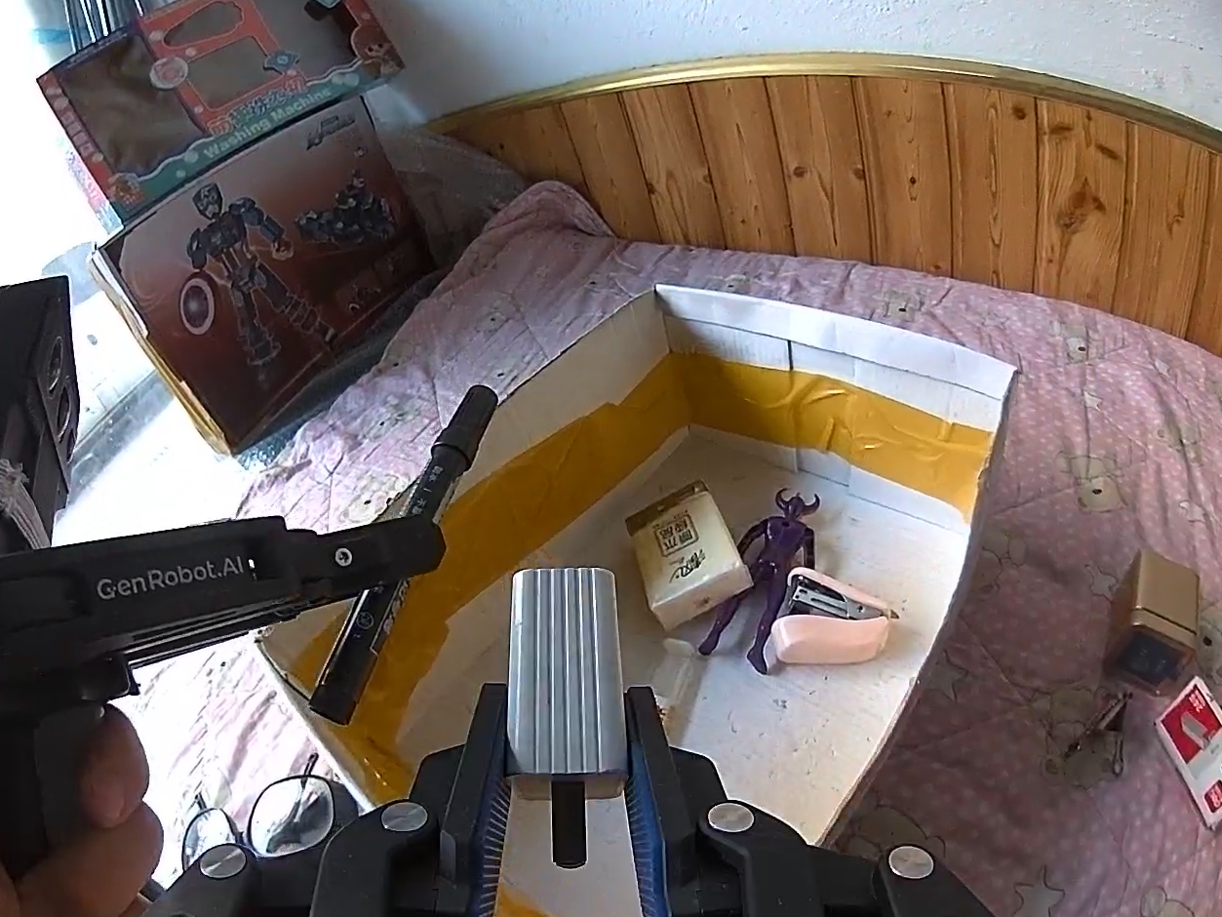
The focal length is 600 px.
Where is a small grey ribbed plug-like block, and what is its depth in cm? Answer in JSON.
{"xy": [567, 676], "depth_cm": 10.7}
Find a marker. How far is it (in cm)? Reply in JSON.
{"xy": [367, 627], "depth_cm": 17.3}
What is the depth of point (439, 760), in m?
0.095
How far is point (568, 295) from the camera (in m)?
0.646
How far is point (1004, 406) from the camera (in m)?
0.200
